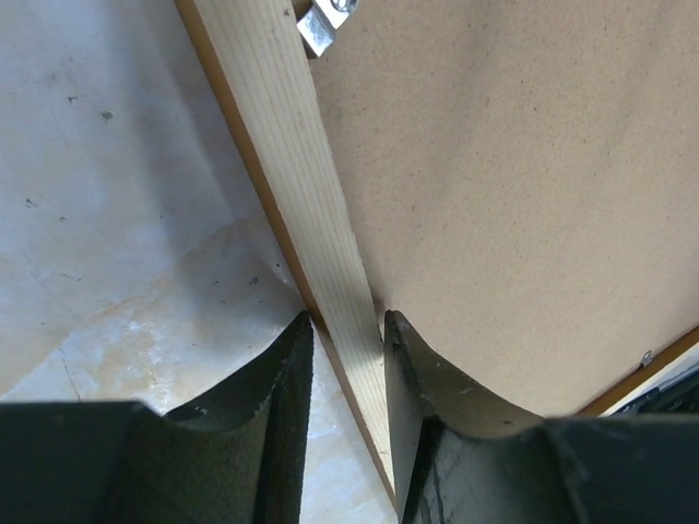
> Along the viewing direction, how far away is pixel [435, 75], in centimeters? Number only.
12.3
> Is pixel [155, 210] less than 5 centimetres away from where the picture was taken? Return a boolean.
False
> Pick the nearer of pixel [678, 329] and pixel [8, 359].
pixel [8, 359]
> Looking at this photo, is pixel [569, 225] farther from the camera than pixel [380, 21]? Return a boolean.
True
> Estimate depth: pixel [457, 185]. In centimeters, please. Number only.
15.0
